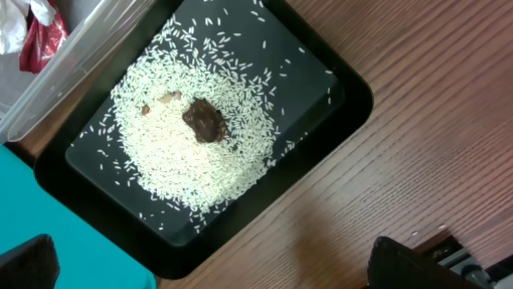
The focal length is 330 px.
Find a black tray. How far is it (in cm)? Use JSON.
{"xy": [170, 250], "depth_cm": 36.5}
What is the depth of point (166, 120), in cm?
31.8
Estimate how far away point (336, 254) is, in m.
0.358
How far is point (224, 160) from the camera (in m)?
0.328
